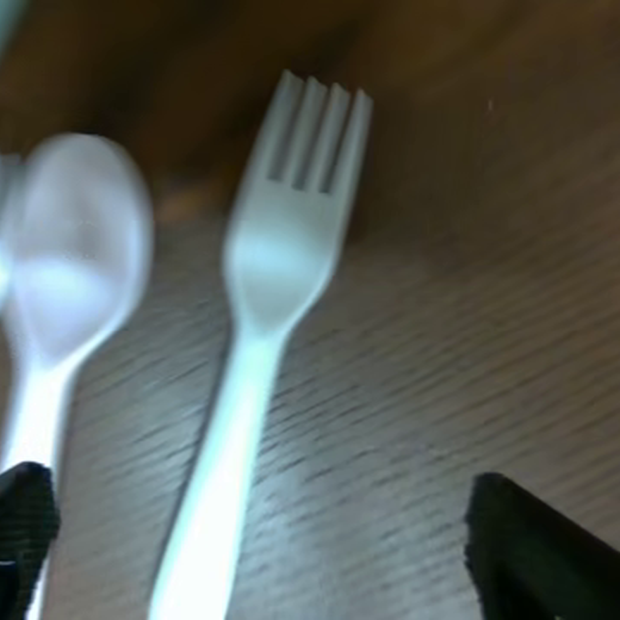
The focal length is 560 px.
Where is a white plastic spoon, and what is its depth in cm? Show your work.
Position in the image: (81, 238)
Endpoints: (62, 437), (91, 137)
Apparent size = sqrt((91 - 62)^2 + (437 - 137)^2) = 301 px
True size ≈ 8.0 cm
Distance = focal length * true size / apparent size = 560 * 8.0 / 301 = 14.9 cm
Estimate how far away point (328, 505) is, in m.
0.159
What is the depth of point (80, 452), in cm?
15.5
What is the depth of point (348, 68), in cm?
12.9
